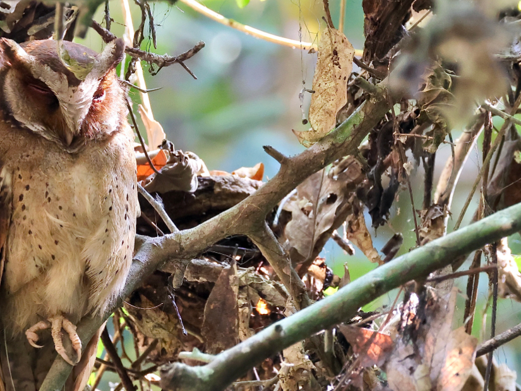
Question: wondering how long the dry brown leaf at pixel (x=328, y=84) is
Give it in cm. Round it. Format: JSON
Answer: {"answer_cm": 5}

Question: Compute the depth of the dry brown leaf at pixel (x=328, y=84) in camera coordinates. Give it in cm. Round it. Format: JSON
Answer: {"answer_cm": 34}

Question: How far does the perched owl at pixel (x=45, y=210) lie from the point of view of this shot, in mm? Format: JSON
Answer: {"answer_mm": 386}

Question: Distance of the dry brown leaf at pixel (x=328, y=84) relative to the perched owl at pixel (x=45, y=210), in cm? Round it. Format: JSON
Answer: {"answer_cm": 15}

